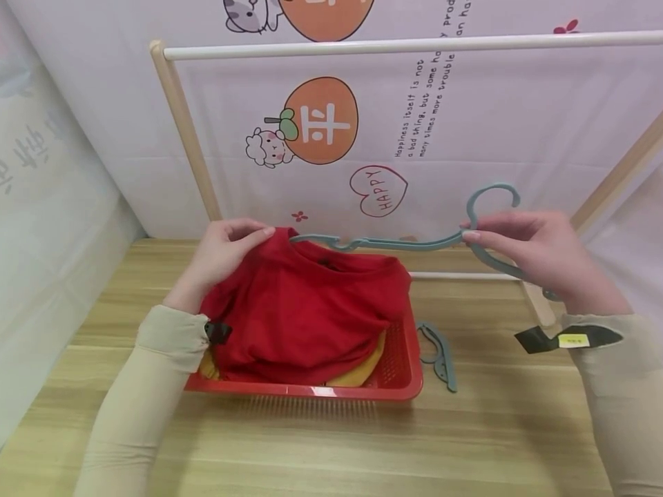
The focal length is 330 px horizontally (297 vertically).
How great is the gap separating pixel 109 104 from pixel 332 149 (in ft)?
1.385

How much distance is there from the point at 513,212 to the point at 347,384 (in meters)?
0.335

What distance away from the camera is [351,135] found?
1.861 ft

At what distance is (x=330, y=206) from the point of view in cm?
68.8

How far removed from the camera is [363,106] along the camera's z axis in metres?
0.525

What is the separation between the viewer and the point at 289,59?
1.527 feet

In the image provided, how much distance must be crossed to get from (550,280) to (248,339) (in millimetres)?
373

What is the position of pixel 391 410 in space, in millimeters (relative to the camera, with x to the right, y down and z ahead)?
(89, 270, 504)

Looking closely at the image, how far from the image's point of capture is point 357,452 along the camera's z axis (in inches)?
17.89

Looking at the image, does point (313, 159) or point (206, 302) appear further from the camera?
point (313, 159)

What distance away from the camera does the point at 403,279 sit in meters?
0.482

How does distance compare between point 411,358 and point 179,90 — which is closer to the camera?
point 179,90

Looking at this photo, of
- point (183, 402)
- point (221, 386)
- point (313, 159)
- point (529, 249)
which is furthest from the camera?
point (313, 159)

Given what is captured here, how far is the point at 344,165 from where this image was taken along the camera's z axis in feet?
2.012

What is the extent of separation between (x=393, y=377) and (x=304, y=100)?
0.488 meters

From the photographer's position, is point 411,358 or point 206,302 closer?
point 411,358

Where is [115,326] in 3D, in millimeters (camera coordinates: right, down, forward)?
(-409, 164, 583)

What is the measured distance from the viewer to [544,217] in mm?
368

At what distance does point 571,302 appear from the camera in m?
0.366

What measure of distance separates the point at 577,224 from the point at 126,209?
2.794 feet

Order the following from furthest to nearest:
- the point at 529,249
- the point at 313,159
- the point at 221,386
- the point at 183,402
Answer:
the point at 313,159
the point at 183,402
the point at 221,386
the point at 529,249

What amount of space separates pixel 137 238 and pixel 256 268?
0.480 metres

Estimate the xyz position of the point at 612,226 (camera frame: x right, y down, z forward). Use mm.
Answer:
(580, -51, 748)
